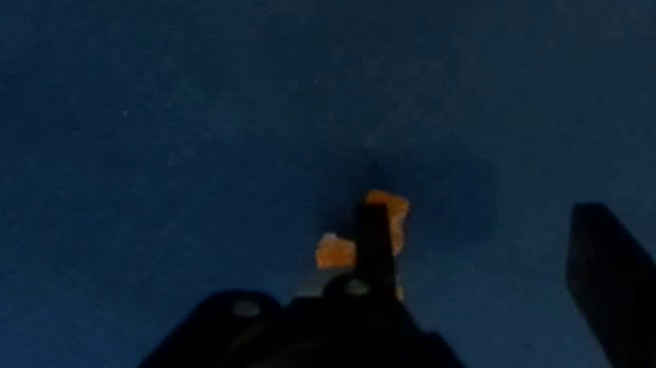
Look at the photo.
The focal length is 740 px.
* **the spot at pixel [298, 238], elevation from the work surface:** 0 millimetres
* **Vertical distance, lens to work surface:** 180 millimetres
